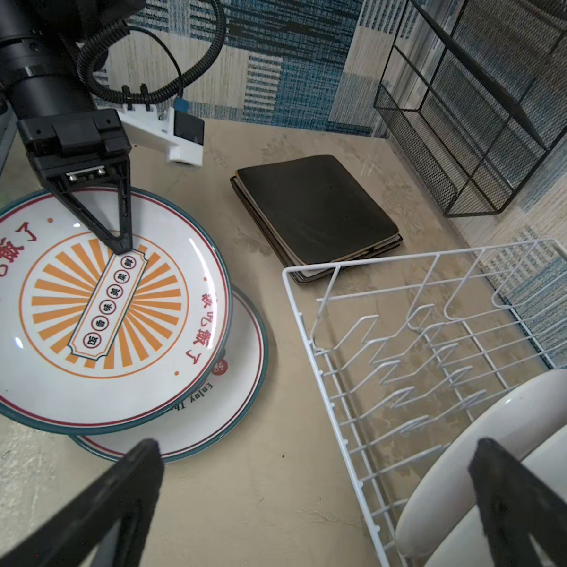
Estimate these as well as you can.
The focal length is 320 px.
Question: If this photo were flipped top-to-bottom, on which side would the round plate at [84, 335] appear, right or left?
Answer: Left.

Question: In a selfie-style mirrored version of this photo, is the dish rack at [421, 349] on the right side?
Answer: No.

